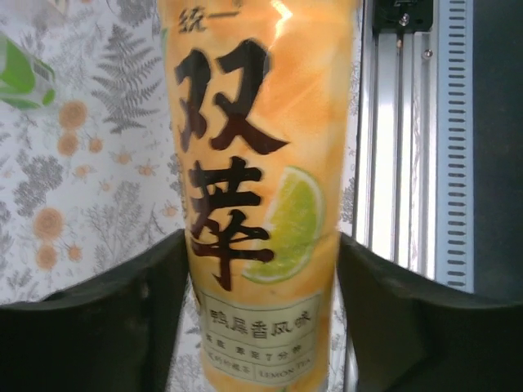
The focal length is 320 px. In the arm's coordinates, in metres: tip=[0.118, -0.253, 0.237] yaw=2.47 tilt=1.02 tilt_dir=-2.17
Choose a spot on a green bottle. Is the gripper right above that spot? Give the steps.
Green bottle: at (26, 77)
Going straight down, the gripper lands at: (261, 236)
Gap right in the image ≈ -0.287 m
Gap up in the image ≈ 0.183 m
Image right, in the arm's axes = (cos(yaw), sin(yaw)) = (cos(2.47), sin(2.47)) = (-0.783, 0.622)
Image up, in the arm's axes = (-sin(yaw), cos(yaw)) = (-0.622, -0.783)
Move = gap right × image right + gap up × image up = -0.287 × (-0.783, 0.622) + 0.183 × (-0.622, -0.783) = (0.111, -0.322) m
Target = tip + move = (0.118, -0.253) + (0.111, -0.322) = (0.229, -0.575) m
Length of the move = √(0.111² + (-0.322)²) = 0.341 m
Lined up (within 0.02 m)? 0.341 ≥ 0.02, so no
